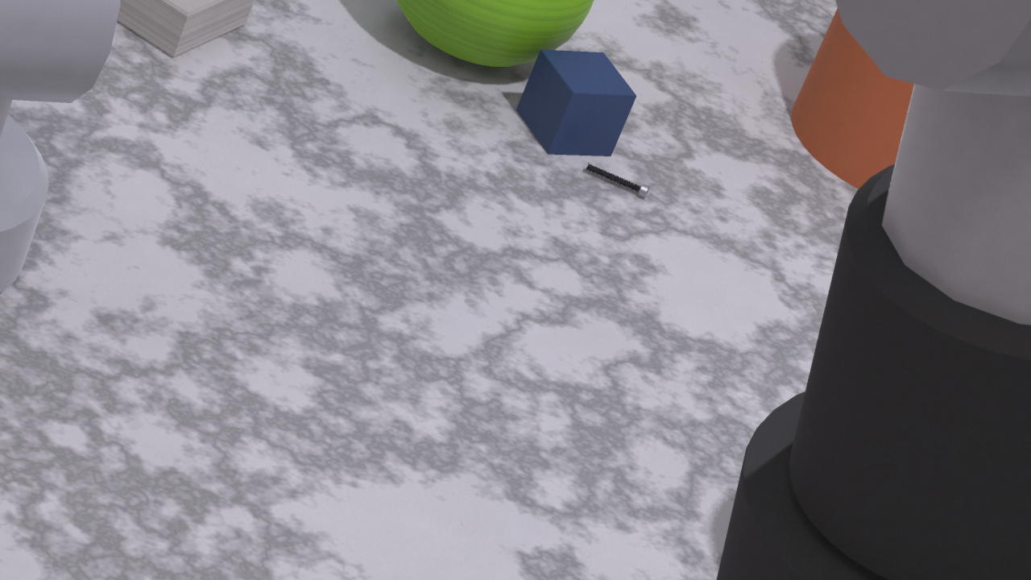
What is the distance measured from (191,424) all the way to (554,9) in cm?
27.7

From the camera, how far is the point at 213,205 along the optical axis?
52.12 inches

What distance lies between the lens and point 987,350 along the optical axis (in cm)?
67.9

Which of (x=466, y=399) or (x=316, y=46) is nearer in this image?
(x=466, y=399)

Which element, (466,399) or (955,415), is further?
(466,399)

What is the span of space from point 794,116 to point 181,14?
254 millimetres

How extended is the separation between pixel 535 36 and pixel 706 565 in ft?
0.85

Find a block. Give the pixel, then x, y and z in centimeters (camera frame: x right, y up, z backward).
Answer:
(576, 103), at (2.1, 6.6, -141.7)

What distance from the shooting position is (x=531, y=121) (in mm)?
1436

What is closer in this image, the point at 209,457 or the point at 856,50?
the point at 209,457

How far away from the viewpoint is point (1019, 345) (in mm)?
679

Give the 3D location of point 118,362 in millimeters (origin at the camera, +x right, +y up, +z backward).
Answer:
(-121, -22, -1232)

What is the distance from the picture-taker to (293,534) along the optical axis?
1.19 meters

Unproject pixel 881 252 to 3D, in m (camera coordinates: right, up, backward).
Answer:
(0.063, 0.006, -0.693)

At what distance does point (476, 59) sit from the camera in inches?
56.82

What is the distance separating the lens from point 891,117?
1.47 metres

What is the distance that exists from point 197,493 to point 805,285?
0.30m

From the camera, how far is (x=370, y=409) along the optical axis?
1.26 meters
